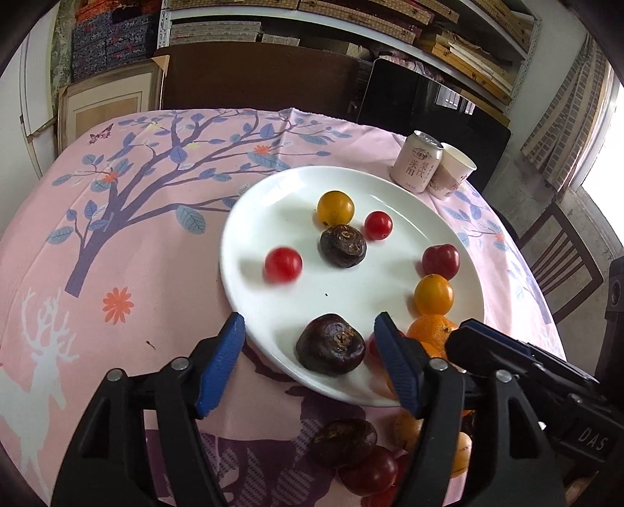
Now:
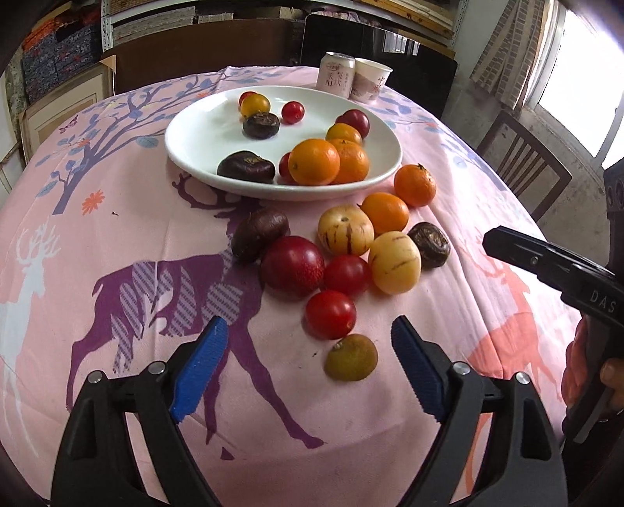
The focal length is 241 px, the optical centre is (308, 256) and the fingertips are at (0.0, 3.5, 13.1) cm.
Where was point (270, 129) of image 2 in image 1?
[354, 259]
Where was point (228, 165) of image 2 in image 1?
[311, 346]
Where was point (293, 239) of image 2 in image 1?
[378, 454]
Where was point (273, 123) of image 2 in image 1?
[361, 252]
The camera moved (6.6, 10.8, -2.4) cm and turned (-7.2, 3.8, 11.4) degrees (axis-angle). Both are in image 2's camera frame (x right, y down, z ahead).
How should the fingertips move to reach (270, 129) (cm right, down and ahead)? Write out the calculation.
Same point in image 1: (354, 259)
Lens distortion: too large to triangulate
Estimated depth ≈ 23.3 cm
Right of the camera ≈ -4.2 cm
Down from the camera ≈ -13.8 cm
From the fingertips = (right, down, depth) − fingertips = (-4.2, -13.8, 23.3) − (0.0, 3.5, 13.1) = (-4.2, -17.3, 10.2) cm
Would the fingertips close on that exact spot? no
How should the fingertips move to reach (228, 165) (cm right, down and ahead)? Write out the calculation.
Same point in image 1: (311, 346)
Lens distortion: too large to triangulate
Estimated depth ≈ 16.8 cm
Right of the camera ≈ -6.2 cm
Down from the camera ≈ -7.0 cm
From the fingertips = (right, down, depth) − fingertips = (-6.2, -7.0, 16.8) − (0.0, 3.5, 13.1) = (-6.2, -10.5, 3.7) cm
Would the fingertips close on that exact spot? no
